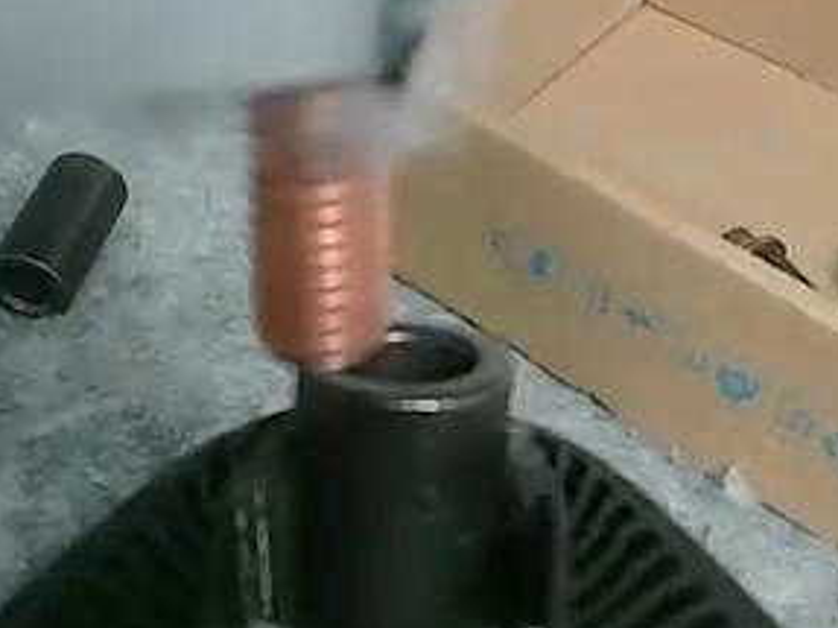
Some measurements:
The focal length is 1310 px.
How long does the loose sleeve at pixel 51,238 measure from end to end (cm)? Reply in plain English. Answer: Roughly 3.7 centimetres.
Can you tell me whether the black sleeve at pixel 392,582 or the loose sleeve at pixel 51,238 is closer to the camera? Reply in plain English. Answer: The black sleeve is closer to the camera.
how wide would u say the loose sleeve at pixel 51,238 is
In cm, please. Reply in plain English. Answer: Roughly 1.7 centimetres.
